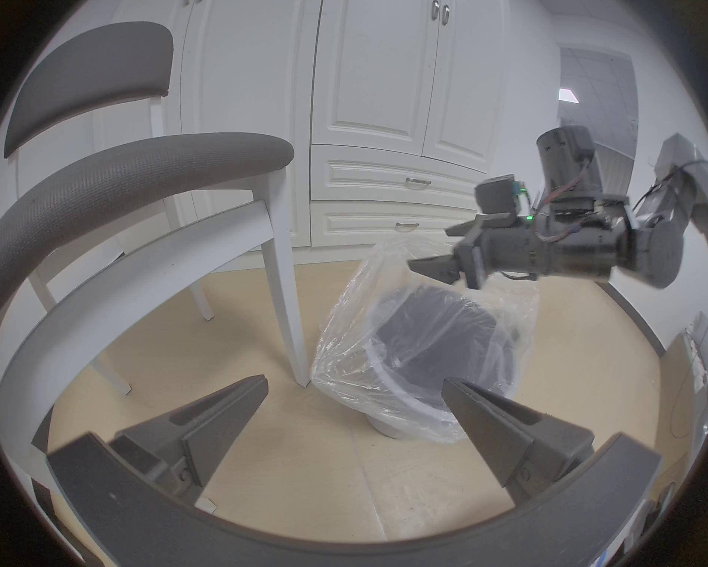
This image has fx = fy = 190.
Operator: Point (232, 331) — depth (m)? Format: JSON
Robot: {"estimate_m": 0.484}
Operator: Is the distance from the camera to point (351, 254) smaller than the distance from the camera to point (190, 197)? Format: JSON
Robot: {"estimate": false}
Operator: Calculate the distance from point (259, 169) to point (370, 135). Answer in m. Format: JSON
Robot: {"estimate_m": 0.586}
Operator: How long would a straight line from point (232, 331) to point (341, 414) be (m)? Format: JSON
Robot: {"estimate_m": 0.372}
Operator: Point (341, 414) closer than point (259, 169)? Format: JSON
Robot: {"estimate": false}
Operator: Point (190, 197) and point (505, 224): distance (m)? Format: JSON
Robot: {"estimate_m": 0.800}
